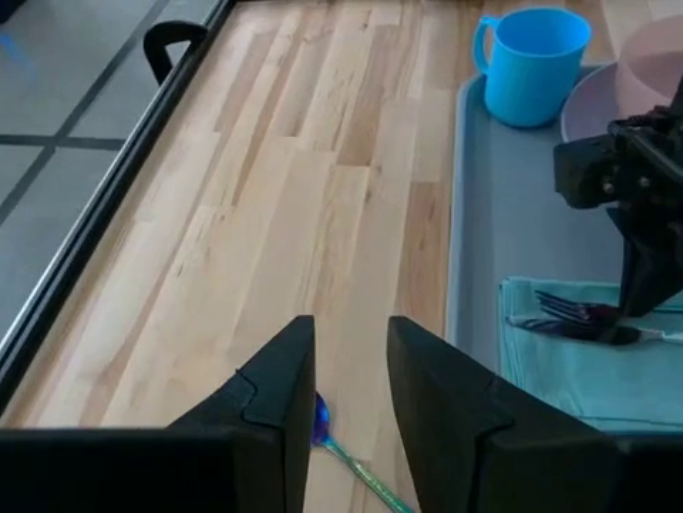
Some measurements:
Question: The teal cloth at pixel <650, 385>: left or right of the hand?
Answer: Right, judging by the image.

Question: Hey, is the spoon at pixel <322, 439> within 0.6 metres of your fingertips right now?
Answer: yes

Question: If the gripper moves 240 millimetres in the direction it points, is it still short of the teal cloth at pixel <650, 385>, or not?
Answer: no

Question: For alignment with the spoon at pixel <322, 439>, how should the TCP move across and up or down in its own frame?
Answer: It's 0.006 metres left and 0.183 metres down in the gripper's frame.

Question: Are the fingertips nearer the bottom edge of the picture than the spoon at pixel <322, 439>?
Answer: No.

